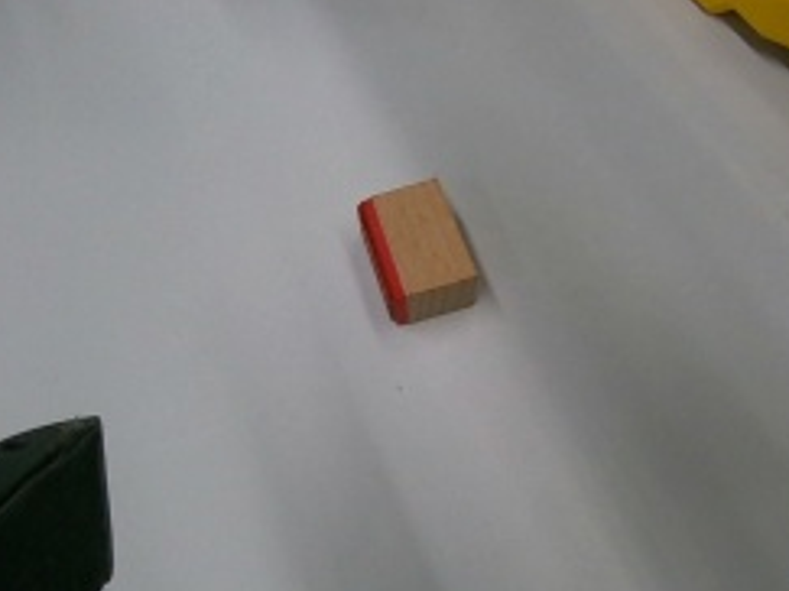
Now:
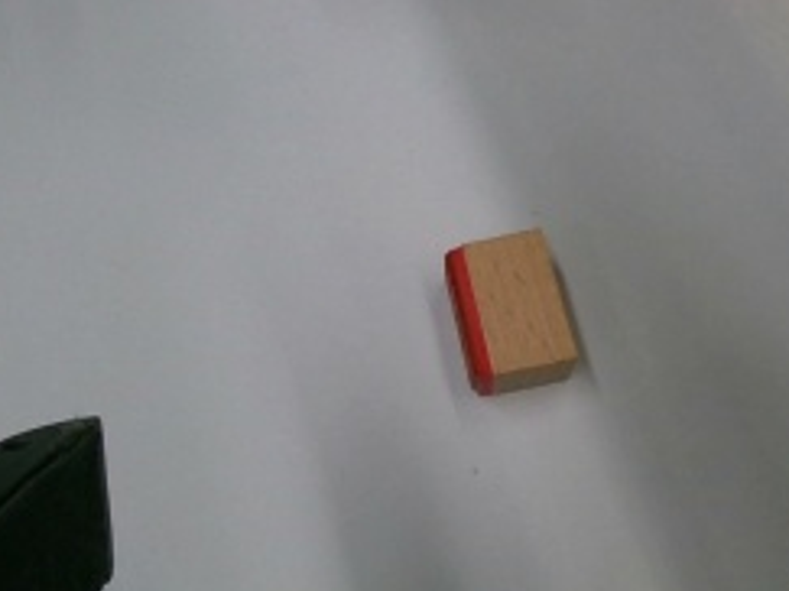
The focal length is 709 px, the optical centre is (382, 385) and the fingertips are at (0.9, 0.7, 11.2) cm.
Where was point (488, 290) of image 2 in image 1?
[396, 230]
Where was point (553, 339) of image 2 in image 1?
[455, 263]
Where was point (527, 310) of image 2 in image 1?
[431, 242]
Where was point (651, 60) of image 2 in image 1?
[520, 48]
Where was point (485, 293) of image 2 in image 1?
[394, 232]
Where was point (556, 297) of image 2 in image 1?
[455, 229]
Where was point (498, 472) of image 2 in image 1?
[421, 387]
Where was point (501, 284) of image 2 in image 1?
[407, 223]
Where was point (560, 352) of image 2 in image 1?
[461, 272]
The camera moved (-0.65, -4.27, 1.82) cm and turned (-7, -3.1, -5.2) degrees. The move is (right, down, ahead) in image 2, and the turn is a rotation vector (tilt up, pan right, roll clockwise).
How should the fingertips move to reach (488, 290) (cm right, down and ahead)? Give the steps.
Match in image 1: (396, 230)
Lens distortion: small
Corrected for the turn = (396, 230) rotated by (7, 3.1, 5.2) degrees = (454, 140)
Shift in y = 140 - 290 = -150 px
Pixels from centre = 140 - 385 = -245 px
Depth = (focal length × move down - pixels from centre × move ahead) / shift = (709 × (-4.27) - (-245) × 1.82) / (-150) = (-3027.43 - (-445.9)) / (-150) = -2581.53 / (-150) = 17.2 cm
Right of the camera = (x - centre x) × depth / focal length = (488 - 382) × 17.2 / 709 = 2.6 cm
Down from the camera = (y - centre y) × depth / focal length = (290 - 385) × 17.2 / 709 = -2.3 cm
From the fingertips = (right, down, depth) - fingertips = (2.6, -2.3, 17.2) - (0.9, 0.7, 11.2) = (1.7, -3.0, 6.0) cm
Is that point where the fingertips would close? no
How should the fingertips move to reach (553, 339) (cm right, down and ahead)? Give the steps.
Match in image 1: (455, 263)
Lens distortion: small
Corrected for the turn = (455, 263) rotated by (7, 3.1, 5.2) degrees = (512, 179)
Shift in y = 179 - 339 = -160 px
Pixels from centre = 179 - 385 = -206 px
Depth = (focal length × move down - pixels from centre × move ahead) / shift = (709 × (-4.27) - (-206) × 1.82) / (-160) = (-3027.43 - (-374.92)) / (-160) = -2652.51 / (-160) = 16.6 cm
Right of the camera = (x - centre x) × depth / focal length = (553 - 382) × 16.6 / 709 = 4.0 cm
Down from the camera = (y - centre y) × depth / focal length = (339 - 385) × 16.6 / 709 = -1.1 cm
From the fingertips = (right, down, depth) - fingertips = (4.0, -1.1, 16.6) - (0.9, 0.7, 11.2) = (3.1, -1.8, 5.4) cm
Is that point where the fingertips would close? no
